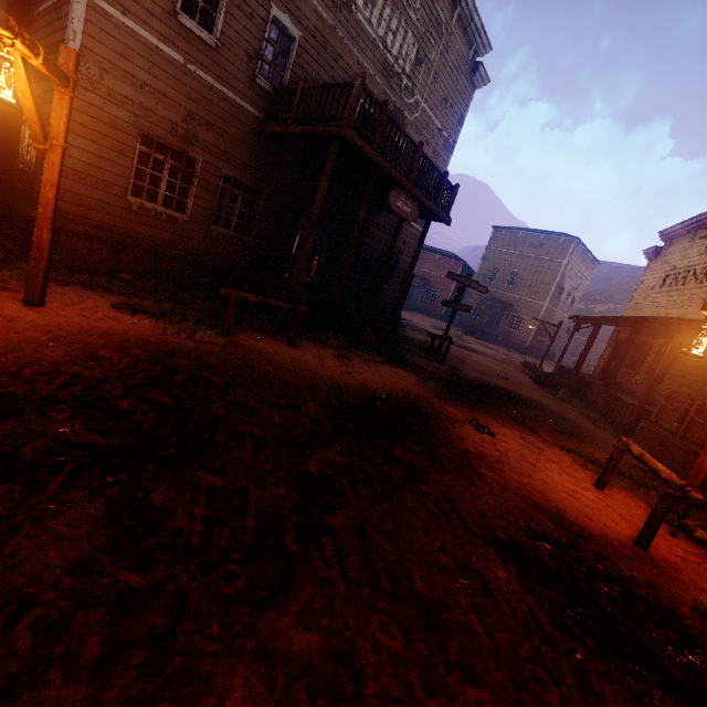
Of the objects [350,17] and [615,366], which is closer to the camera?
[350,17]

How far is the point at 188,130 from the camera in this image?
8281mm

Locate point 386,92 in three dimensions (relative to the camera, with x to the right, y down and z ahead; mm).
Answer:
(1135, -9100, 12312)

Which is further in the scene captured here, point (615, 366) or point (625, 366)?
point (625, 366)

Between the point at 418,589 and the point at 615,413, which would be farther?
the point at 615,413

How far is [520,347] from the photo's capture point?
33.7 m

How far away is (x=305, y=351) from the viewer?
25.6 ft

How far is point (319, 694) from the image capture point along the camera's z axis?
1.70m

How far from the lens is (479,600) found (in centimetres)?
261

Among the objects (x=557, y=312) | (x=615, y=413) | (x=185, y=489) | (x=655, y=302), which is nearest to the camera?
(x=185, y=489)

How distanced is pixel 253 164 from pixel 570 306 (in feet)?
121

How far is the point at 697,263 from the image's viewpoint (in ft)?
46.6

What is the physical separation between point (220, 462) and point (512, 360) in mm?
23917

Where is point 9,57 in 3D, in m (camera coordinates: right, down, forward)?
(-3.25, -2.79, 3.34)

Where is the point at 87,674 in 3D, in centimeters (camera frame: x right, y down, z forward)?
(-111, 134, 148)

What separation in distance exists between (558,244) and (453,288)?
34.9 feet

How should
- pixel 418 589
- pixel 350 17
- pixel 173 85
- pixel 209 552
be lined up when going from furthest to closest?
pixel 350 17, pixel 173 85, pixel 418 589, pixel 209 552

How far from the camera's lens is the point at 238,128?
9094mm

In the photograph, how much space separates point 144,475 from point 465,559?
2673 mm

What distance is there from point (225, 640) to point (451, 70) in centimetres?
1873

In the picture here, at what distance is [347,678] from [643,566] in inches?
152

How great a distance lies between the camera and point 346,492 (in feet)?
10.9

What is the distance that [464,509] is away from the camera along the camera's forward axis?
374cm
